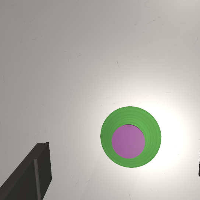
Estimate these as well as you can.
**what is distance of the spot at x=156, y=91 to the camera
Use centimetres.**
31.9 centimetres

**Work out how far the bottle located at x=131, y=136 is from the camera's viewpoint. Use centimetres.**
16.8 centimetres

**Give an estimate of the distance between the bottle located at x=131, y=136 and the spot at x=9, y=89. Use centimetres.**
29.4 centimetres

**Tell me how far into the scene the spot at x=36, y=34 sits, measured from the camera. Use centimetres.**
37.5 centimetres

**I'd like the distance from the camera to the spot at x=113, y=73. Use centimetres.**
33.7 centimetres

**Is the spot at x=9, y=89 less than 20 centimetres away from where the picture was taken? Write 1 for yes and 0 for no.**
0

